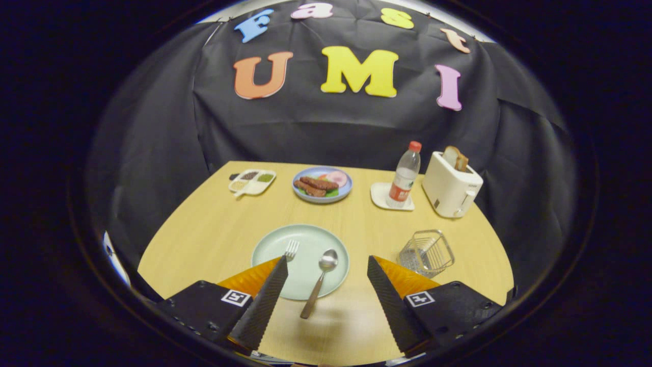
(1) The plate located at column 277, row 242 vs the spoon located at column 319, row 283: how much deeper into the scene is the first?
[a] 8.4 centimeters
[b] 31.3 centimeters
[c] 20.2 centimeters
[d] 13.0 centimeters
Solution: [a] 8.4 centimeters
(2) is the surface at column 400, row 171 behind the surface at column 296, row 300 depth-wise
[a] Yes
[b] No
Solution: [a] Yes
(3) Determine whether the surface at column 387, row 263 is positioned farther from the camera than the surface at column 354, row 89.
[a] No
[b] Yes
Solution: [a] No
